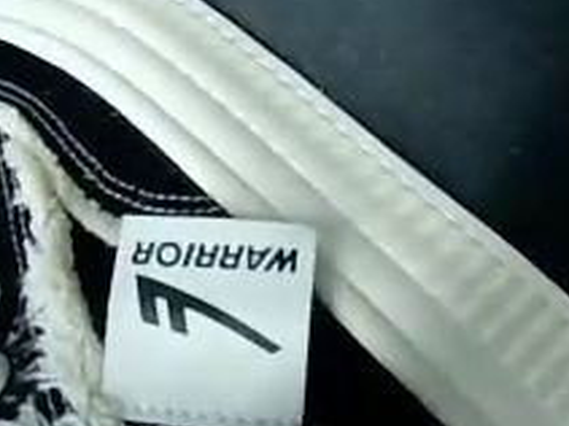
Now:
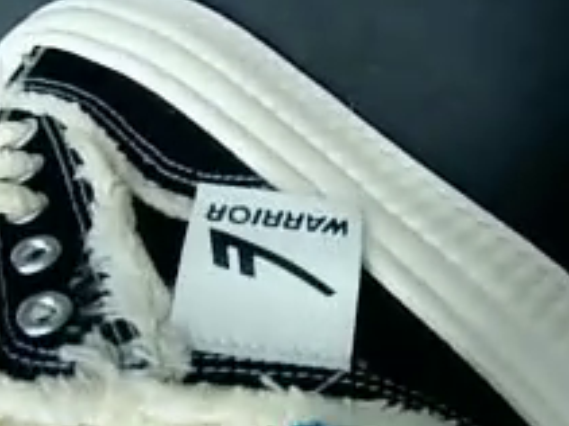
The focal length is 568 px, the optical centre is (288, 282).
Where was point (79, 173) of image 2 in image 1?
[18, 198]
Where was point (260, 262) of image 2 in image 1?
[192, 316]
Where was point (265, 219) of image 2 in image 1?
[198, 258]
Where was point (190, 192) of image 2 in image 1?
[134, 213]
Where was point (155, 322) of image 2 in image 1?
[86, 392]
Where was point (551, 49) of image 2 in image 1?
[557, 55]
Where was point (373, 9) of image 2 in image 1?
out of view
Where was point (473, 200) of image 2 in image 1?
[461, 212]
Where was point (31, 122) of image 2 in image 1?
out of view
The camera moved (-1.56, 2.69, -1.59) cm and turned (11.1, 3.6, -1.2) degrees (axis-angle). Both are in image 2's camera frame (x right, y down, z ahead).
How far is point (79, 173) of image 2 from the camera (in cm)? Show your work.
In image 1: (18, 198)
Lens distortion: too large to triangulate
Depth ≈ 12.7 cm
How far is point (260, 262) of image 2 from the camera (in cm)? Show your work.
In image 1: (192, 316)
Lens distortion: small
With the camera's turn undone = (192, 316) rotated by (-11.1, -3.6, 1.2) degrees = (149, 428)
Shift in y = 428 - 262 = 166 px
Pixels from centre = 428 - 282 = 146 px
Depth = (focal length * move down - pixels from centre * move ahead) / shift = (568 * 2.69 - 146 * (-1.59)) / 166 = (1527.92 - (-232.14)) / 166 = 1760.06 / 166 = 10.6 cm
